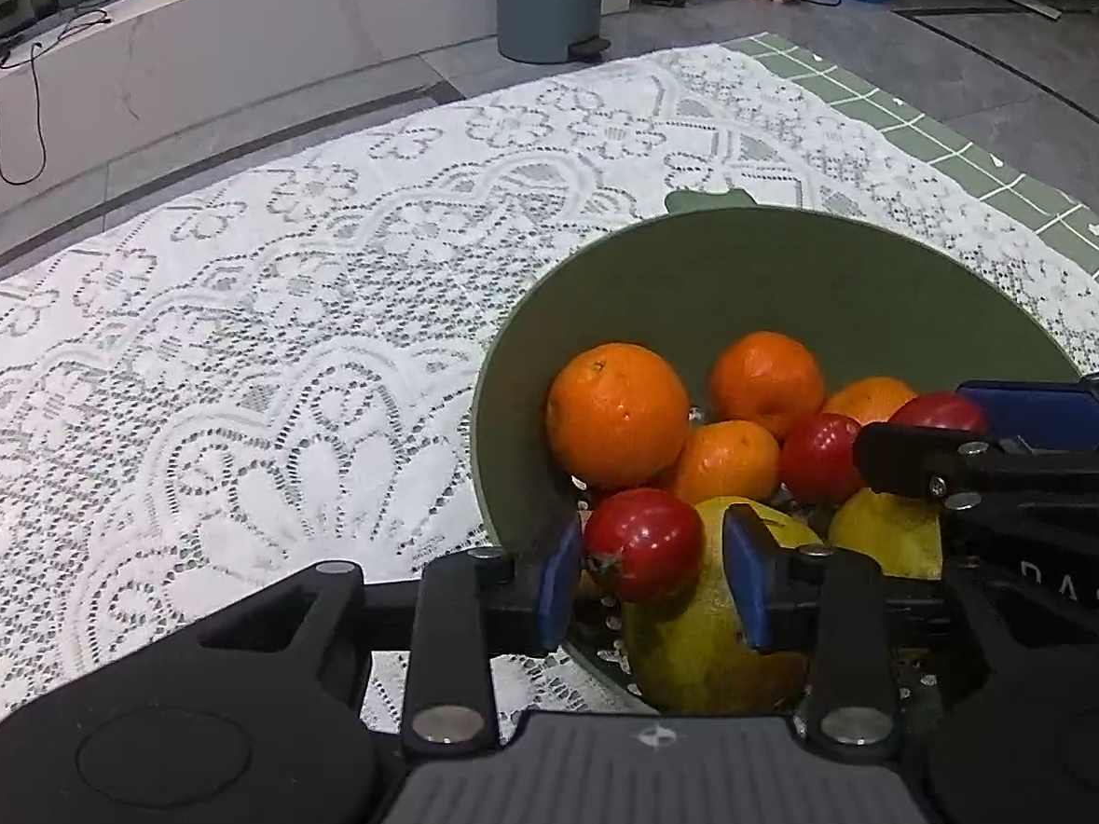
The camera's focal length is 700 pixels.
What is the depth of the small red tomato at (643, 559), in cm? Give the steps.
Physical size ≈ 2.6 cm
Endpoints: (643, 488), (643, 600)
Apparent size = 600 − 488 = 112 px
Distance = focal length × physical size / apparent size = 700 × 2.6 / 112 = 16.2 cm
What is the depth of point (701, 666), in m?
0.169
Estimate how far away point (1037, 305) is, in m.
0.365
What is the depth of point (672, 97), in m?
0.502
